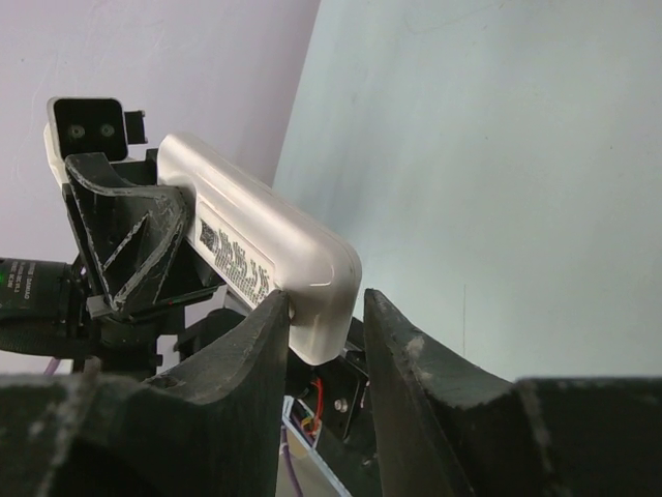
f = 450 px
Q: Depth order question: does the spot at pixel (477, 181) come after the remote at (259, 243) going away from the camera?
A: yep
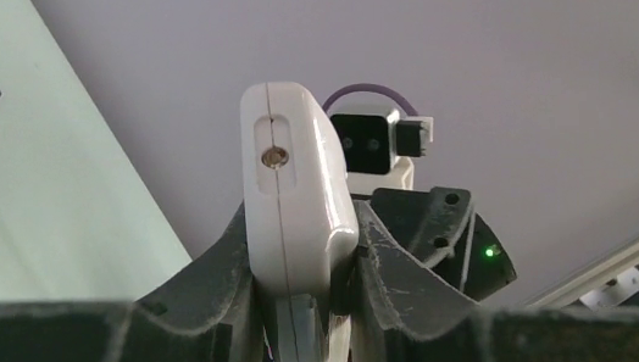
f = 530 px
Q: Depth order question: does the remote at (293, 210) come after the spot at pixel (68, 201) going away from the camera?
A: nope
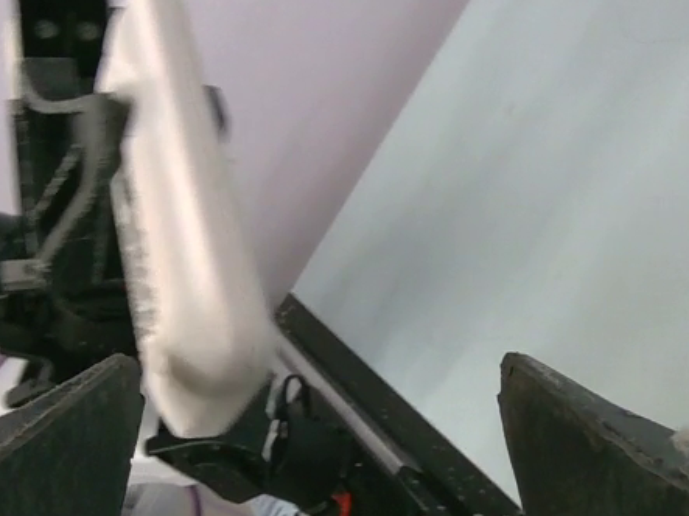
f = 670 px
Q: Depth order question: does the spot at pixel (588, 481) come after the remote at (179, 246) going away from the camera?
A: nope
